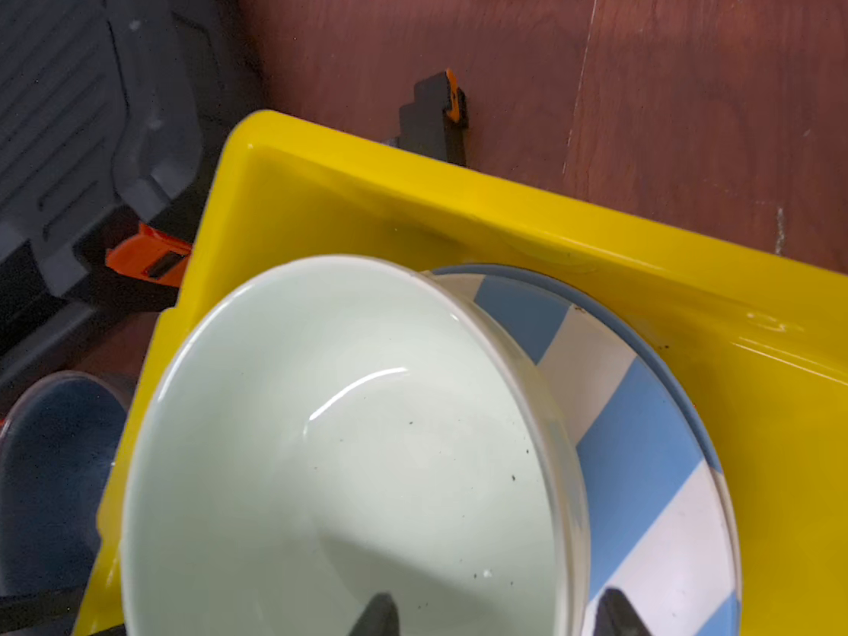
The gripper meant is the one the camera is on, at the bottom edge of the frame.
Q: What's the horizontal offset of the black ribbed tool case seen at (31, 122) from the tool tip in this view in centimeters? No need to be exact. Return JSON. Use signs: + is left.
A: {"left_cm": 26}
Q: up or down in the cam view to aim at the black ribbed tool case
Return JSON.
A: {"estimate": "up"}
Q: If the end effector travels 10cm straight along where it's pointed, does it stop short of the blue-white striped plate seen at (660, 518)? Return JSON.
A: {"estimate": false}
